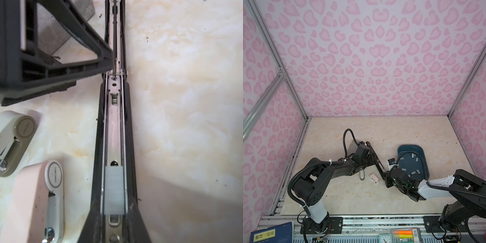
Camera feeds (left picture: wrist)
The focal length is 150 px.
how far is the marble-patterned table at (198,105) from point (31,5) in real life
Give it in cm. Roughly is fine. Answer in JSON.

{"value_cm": 14}

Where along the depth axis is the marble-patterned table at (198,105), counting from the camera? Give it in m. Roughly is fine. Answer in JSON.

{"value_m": 0.14}

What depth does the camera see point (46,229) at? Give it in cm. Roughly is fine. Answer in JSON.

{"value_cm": 11}

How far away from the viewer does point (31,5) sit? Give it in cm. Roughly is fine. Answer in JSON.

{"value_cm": 7}

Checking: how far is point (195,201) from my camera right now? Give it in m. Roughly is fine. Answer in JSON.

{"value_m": 0.11}

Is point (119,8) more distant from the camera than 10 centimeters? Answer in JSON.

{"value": true}

